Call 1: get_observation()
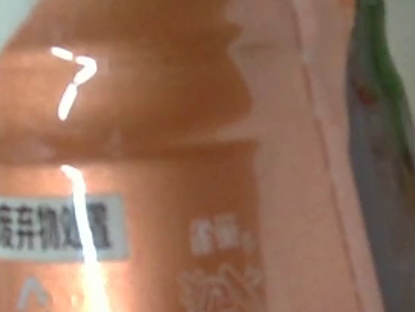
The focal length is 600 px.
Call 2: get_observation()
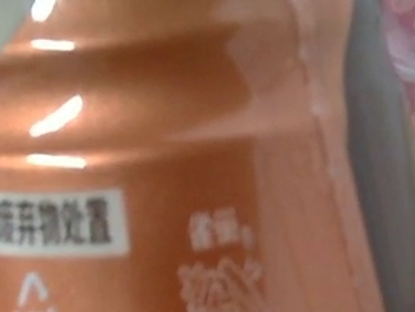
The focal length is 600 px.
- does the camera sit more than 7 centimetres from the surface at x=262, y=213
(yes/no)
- no
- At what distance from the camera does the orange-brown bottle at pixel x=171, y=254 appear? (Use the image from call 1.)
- The range from the camera to the orange-brown bottle at pixel x=171, y=254 is 4.7 centimetres.
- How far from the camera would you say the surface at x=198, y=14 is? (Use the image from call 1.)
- The surface at x=198, y=14 is at a depth of 5.0 centimetres.
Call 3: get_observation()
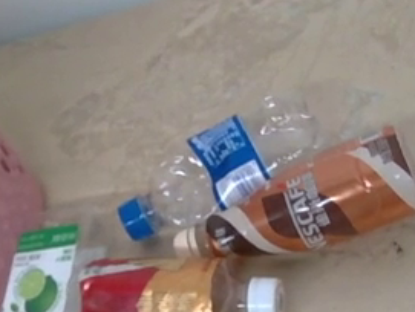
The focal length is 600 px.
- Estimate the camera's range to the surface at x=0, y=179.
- The surface at x=0, y=179 has a depth from the camera of 45.3 centimetres.
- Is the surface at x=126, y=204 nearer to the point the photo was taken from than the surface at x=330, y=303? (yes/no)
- no
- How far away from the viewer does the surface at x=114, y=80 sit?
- The camera is separated from the surface at x=114, y=80 by 59.0 centimetres.
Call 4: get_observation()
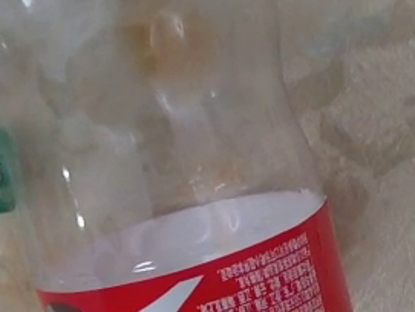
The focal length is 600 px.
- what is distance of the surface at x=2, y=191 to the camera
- The range from the camera to the surface at x=2, y=191 is 14.4 centimetres.
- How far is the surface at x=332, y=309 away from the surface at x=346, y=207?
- The Euclidean distance from the surface at x=332, y=309 to the surface at x=346, y=207 measures 4.5 centimetres.
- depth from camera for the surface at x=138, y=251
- The distance between the lens and the surface at x=138, y=251 is 10.1 centimetres.
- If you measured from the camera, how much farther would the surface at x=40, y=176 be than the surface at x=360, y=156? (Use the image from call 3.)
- The extra depth of the surface at x=40, y=176 over the surface at x=360, y=156 is 19.0 centimetres.
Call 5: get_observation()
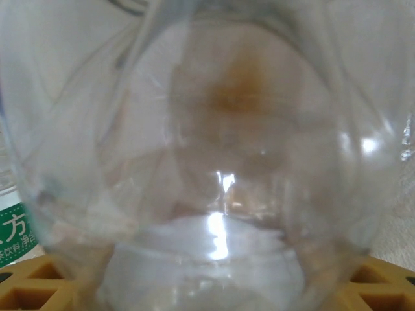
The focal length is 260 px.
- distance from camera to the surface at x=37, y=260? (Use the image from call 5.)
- The camera's distance to the surface at x=37, y=260 comes out to 7.1 centimetres.
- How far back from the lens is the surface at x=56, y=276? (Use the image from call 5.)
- The surface at x=56, y=276 is at a depth of 7.0 centimetres.
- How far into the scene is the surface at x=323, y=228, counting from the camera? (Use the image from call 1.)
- The z-distance from the camera to the surface at x=323, y=228 is 5.0 centimetres.
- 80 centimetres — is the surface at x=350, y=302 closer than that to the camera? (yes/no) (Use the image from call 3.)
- yes
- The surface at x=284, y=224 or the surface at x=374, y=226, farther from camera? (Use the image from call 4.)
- Of the surface at x=284, y=224 and the surface at x=374, y=226, the one with the larger depth is the surface at x=374, y=226.
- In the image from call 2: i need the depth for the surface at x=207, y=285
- From the lens, the surface at x=207, y=285 is about 4.6 centimetres away.
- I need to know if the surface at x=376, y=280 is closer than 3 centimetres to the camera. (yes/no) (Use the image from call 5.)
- no
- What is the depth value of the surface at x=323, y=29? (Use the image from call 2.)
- Measured from the camera, the surface at x=323, y=29 is 5.4 centimetres away.
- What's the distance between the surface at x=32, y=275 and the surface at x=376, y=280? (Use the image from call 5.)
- Between the surface at x=32, y=275 and the surface at x=376, y=280, the distance is 8.6 centimetres.
